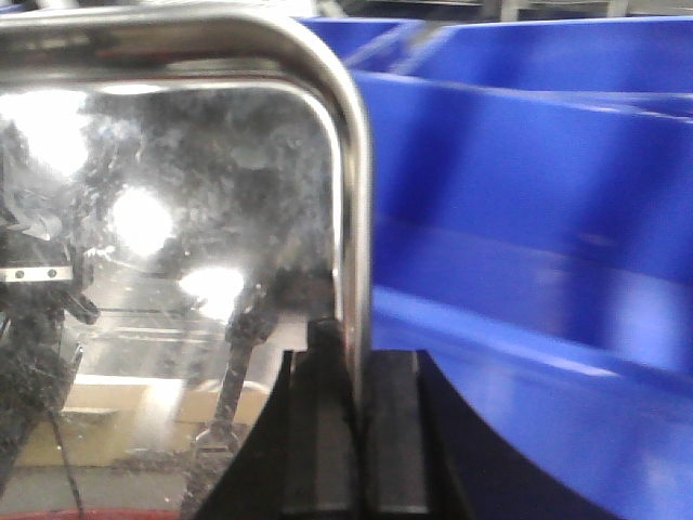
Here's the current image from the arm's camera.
Which is closer: the blue bins @ [519, 218], the spot at pixel [371, 502]? Tell me briefly.
The closer one is the spot at pixel [371, 502].

camera to the spot at pixel [460, 289] distance pls
Tell me briefly.
It's roughly 54.3 cm from the lens.

What is the distance between the camera and the spot at pixel [567, 429]? Tell me briefly.
The camera is 26.9 cm from the spot at pixel [567, 429].

Is the separation between the spot at pixel [597, 198] and the camera under 120 cm?
yes

What depth does the camera see the spot at pixel [636, 406] at? Tell me briefly.
24.2 cm from the camera.

Which has the larger distance to the camera, the spot at pixel [255, 111] or the spot at pixel [426, 193]? Tell me briefly.
That would be the spot at pixel [426, 193].

How far does the blue bins @ [519, 218] sit from the spot at pixel [426, 193]? Tell me briefly.
roughly 10.6 cm

